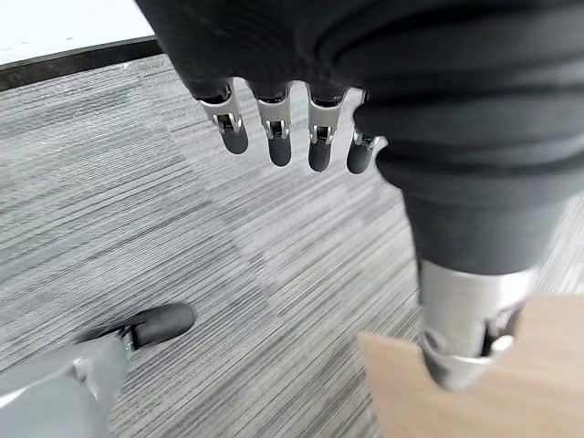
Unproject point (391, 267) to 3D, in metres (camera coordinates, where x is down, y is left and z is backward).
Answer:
(0.097, -0.272, -0.837)

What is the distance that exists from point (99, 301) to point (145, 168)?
0.876ft

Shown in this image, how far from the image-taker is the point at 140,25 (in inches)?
21.75

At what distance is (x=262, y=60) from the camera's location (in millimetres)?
74

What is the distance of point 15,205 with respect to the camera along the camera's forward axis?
48.5cm

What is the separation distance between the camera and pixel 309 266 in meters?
0.715

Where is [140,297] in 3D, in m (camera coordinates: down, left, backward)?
(0.118, 0.297, -0.547)

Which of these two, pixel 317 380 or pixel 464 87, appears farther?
pixel 317 380

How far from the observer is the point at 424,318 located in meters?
0.106

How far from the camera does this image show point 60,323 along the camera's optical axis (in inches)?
19.25

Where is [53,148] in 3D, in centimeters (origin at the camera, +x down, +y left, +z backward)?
(-15.6, 44.1, -52.1)

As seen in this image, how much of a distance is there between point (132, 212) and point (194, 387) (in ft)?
1.190

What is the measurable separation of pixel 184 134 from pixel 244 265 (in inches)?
12.35

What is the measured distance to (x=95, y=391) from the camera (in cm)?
25.1

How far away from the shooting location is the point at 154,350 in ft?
1.781

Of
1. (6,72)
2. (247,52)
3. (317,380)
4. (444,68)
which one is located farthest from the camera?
(317,380)

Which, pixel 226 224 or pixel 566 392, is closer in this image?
pixel 566 392

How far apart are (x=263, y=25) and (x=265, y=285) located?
619mm

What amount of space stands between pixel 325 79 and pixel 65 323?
2.003 ft

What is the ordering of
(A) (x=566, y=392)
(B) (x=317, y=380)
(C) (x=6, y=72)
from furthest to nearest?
1. (B) (x=317, y=380)
2. (C) (x=6, y=72)
3. (A) (x=566, y=392)

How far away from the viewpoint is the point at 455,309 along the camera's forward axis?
90mm

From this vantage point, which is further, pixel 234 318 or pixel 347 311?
pixel 347 311

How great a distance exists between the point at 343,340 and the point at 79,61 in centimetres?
81.9
